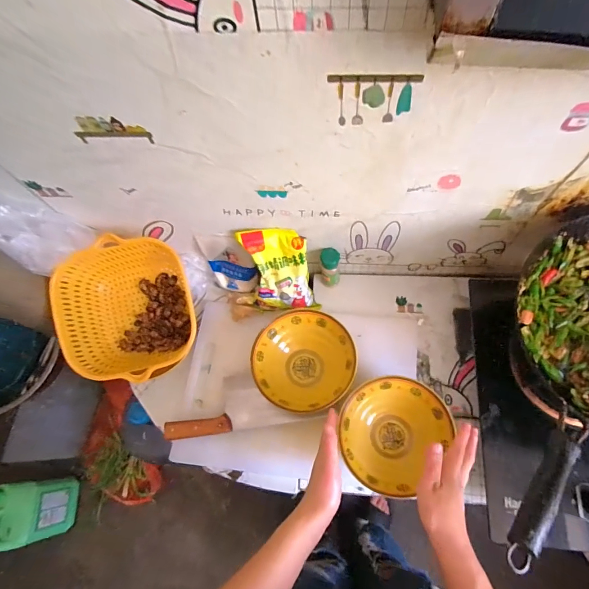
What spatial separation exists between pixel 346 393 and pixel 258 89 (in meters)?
0.45

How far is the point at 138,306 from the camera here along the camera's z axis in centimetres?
71.5

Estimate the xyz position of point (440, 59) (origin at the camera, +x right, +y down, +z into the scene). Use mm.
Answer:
(120, -190, 285)

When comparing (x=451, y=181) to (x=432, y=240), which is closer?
(x=451, y=181)

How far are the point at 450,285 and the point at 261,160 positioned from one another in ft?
1.55

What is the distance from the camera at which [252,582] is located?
0.33m

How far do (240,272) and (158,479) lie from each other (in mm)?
962

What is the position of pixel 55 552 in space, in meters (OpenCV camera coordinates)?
(-0.817, 0.893, 1.168)

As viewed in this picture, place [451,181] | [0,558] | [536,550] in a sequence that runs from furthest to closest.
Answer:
1. [0,558]
2. [451,181]
3. [536,550]

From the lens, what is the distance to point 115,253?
0.66 m

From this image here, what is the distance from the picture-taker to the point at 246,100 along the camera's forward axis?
406mm

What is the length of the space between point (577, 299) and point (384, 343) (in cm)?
31.4

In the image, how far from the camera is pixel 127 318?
0.72 m

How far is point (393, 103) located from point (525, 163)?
0.20m

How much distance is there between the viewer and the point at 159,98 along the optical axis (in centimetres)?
41.9

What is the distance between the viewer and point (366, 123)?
0.41 metres

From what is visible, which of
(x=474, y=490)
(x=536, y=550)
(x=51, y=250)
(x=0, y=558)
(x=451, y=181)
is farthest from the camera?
(x=0, y=558)

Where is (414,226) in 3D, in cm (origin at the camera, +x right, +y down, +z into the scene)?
(20.8, -11.4, 58.1)

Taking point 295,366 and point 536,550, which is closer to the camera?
point 536,550

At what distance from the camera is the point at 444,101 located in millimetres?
375

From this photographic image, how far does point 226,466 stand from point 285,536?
324 mm

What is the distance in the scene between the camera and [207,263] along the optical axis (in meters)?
0.74
